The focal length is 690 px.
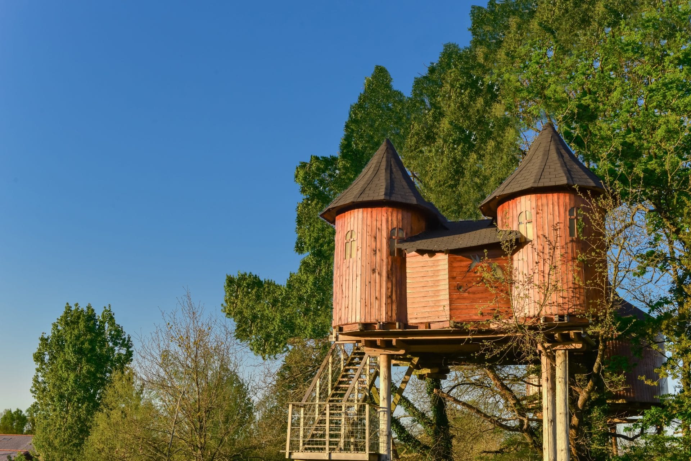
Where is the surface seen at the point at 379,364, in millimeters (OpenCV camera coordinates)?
(1044, 4099, 21250)

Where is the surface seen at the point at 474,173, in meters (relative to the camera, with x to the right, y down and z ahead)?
(6.33, -2.78, 34.06)

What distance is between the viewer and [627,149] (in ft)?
75.5

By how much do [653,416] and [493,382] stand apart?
6.84m

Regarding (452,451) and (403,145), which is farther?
(403,145)

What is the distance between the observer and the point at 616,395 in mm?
22344

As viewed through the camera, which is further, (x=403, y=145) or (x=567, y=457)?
(x=403, y=145)

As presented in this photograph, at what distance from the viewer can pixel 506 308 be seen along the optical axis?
18.2 m

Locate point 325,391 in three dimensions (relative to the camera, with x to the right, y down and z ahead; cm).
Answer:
(-76, 603, 2588)

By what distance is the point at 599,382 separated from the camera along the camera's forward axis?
2144 cm

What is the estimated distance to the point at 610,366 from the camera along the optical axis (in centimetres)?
2041

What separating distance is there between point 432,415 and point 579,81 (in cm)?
1378

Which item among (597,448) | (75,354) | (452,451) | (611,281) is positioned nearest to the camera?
(611,281)

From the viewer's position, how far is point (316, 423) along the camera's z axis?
19969 mm

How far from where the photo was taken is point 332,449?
19.5 m

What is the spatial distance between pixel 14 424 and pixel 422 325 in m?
75.3

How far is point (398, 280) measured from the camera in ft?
63.5

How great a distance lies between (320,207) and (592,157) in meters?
15.8

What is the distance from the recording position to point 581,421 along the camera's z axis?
2092cm

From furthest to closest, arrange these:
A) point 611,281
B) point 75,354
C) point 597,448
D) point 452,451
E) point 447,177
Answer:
point 75,354 → point 447,177 → point 452,451 → point 597,448 → point 611,281

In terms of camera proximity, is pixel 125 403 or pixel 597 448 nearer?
pixel 597 448

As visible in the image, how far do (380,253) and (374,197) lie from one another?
168 cm

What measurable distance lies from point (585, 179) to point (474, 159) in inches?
626
